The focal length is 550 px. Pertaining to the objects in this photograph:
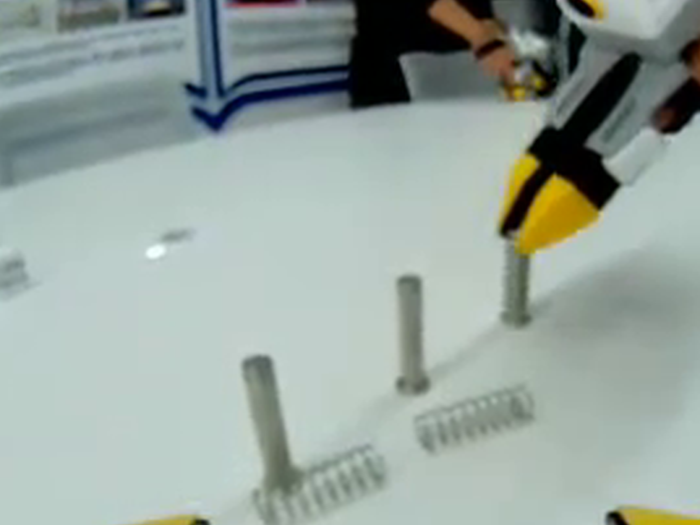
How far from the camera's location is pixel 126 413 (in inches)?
10.20

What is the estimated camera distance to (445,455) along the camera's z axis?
0.716 ft

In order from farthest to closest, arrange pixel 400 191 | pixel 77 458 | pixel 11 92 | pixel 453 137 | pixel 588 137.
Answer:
pixel 11 92, pixel 453 137, pixel 400 191, pixel 588 137, pixel 77 458

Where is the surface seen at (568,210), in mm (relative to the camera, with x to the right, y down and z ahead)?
(110, -27, 265)

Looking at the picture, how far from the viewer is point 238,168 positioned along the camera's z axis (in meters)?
0.794

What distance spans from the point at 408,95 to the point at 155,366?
138.6cm

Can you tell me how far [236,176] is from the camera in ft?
2.420

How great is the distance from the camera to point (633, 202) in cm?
52.2

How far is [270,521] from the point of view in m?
0.187

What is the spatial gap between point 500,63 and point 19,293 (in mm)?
1248

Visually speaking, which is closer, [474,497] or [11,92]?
[474,497]

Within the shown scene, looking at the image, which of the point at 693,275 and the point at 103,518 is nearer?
the point at 103,518

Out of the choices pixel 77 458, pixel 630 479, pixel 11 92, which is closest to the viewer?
pixel 630 479

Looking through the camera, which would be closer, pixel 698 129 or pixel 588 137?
pixel 588 137

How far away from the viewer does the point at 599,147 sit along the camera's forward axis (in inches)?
10.01

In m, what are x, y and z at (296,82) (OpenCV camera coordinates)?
(-0.264, -0.853, 2.534)

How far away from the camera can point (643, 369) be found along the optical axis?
0.257 metres

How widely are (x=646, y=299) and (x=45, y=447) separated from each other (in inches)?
14.27

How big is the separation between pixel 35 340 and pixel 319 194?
14.06 inches

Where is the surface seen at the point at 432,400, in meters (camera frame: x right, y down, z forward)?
(0.038, 0.066, 0.255)

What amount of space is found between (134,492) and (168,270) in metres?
0.253

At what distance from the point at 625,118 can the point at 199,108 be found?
2245 millimetres

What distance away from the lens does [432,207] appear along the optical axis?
537 mm
